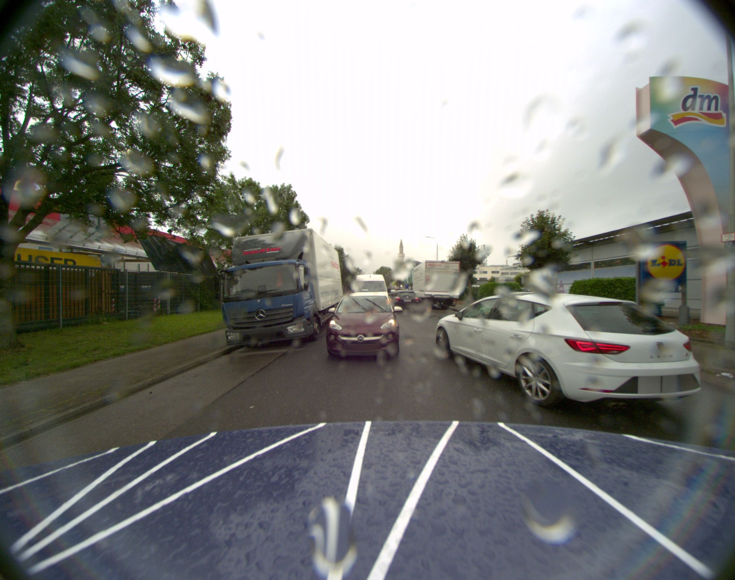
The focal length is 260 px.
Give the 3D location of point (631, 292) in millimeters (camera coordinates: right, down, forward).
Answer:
(11218, 4, 11029)

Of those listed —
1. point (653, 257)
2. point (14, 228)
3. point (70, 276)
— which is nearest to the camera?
point (14, 228)

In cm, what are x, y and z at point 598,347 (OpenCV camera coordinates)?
(239, 57, 269)

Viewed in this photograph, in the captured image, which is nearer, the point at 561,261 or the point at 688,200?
the point at 688,200

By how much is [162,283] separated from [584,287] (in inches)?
846

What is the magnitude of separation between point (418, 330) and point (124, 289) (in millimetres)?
16389

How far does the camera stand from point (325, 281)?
982 centimetres

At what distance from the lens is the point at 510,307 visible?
4100mm

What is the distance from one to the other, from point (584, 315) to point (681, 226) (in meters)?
18.0

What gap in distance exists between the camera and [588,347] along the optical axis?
2.76 metres

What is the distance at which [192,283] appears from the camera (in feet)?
55.0

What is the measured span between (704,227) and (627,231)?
7544 millimetres

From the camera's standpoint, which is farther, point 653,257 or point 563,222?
point 563,222

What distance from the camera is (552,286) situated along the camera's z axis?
77.4 ft

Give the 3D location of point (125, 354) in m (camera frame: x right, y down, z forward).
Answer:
(-6.66, 1.69, 7.07)

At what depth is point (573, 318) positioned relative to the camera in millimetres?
3055

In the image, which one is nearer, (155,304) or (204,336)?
(204,336)

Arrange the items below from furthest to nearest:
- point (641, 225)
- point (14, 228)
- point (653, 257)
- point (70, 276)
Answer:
point (641, 225)
point (70, 276)
point (653, 257)
point (14, 228)

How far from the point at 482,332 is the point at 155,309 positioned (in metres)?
17.0

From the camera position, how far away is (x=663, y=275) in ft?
28.5

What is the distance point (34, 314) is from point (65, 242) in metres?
12.9

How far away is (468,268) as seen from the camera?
2765 cm

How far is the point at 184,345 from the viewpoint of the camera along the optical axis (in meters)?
8.61
